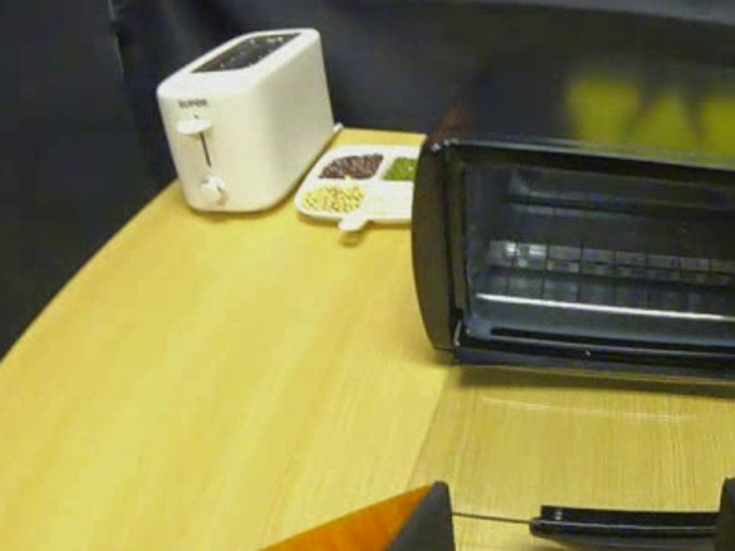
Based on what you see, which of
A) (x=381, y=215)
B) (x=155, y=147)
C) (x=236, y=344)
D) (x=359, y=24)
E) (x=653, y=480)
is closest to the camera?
(x=653, y=480)

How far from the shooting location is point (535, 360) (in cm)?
36.9

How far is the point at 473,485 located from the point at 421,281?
14.4 centimetres

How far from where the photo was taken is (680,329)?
342 mm

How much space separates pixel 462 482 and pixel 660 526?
0.423 feet

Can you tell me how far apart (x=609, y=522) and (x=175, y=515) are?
0.262 m

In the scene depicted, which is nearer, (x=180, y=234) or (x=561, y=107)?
(x=561, y=107)

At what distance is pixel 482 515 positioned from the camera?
313 mm

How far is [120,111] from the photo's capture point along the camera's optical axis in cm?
81.9

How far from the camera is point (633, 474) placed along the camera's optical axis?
311 mm

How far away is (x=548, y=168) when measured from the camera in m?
0.286

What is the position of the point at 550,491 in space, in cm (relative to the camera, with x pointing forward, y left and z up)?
(31.6, -9.9, -14.7)

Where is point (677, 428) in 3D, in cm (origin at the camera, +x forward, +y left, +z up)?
(33.0, -19.2, -11.8)

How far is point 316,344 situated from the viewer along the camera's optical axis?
1.454 ft

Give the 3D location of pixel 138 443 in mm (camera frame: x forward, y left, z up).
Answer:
(383, 175, -130)

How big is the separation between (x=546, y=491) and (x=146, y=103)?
825mm

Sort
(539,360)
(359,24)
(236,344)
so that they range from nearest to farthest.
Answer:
1. (539,360)
2. (236,344)
3. (359,24)

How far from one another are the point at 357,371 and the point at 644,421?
20.2 centimetres

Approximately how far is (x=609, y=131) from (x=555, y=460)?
227 mm

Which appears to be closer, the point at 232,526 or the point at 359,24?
the point at 232,526

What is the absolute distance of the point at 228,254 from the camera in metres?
0.549

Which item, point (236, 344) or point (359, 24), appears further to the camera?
point (359, 24)

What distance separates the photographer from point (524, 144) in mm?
288
